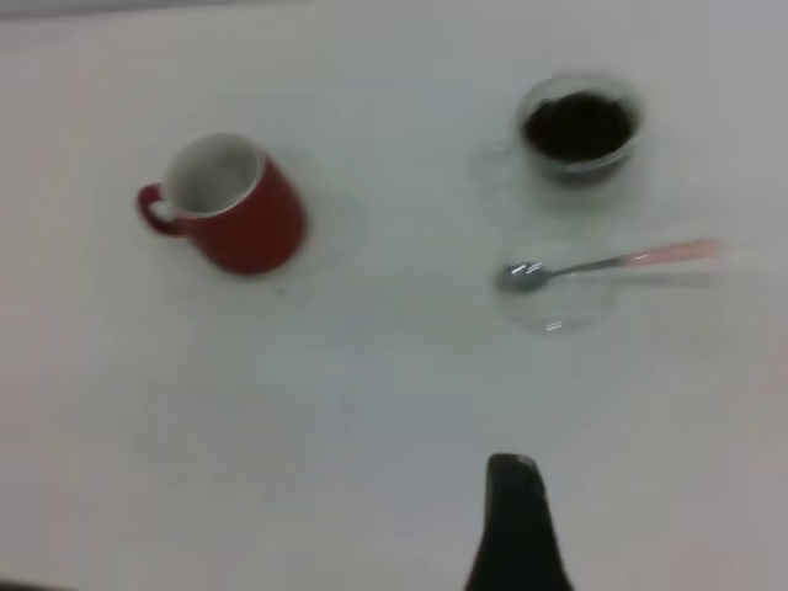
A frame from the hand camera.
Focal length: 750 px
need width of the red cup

Approx. 111mm.

